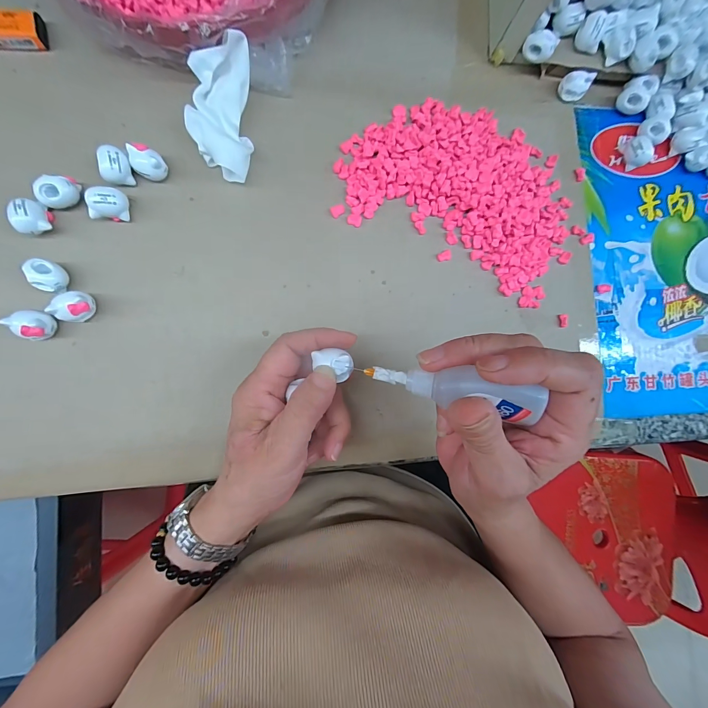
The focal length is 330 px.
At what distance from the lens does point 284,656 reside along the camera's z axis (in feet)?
0.578

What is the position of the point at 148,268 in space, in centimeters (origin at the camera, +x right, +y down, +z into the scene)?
(-16.1, -6.7, 25.9)

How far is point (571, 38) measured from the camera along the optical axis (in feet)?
0.956

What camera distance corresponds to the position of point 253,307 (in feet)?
0.877

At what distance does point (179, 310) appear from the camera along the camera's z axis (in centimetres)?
26.0

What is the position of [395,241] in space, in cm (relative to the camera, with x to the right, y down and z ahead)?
(3.5, -9.6, 28.1)

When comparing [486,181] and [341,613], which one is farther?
[486,181]

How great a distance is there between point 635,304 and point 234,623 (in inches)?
16.07

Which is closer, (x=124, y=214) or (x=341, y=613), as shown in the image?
(x=341, y=613)

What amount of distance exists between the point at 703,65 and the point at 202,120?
0.428 metres

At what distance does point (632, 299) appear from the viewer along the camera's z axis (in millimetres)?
309

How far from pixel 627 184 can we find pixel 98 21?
0.473 meters

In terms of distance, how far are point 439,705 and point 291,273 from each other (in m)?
0.280

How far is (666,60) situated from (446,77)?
19.8cm

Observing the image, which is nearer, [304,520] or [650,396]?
[304,520]

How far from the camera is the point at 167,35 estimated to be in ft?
0.735

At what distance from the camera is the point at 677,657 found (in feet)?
3.870

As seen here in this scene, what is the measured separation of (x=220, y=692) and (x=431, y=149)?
37.9cm

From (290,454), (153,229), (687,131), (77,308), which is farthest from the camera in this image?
(687,131)

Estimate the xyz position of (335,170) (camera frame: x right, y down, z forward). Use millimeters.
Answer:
(-16, -154, 278)

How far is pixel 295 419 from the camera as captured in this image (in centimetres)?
19.1

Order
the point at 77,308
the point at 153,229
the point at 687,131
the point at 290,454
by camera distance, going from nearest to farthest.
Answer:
the point at 290,454, the point at 77,308, the point at 153,229, the point at 687,131

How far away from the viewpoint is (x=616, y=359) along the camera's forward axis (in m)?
0.304
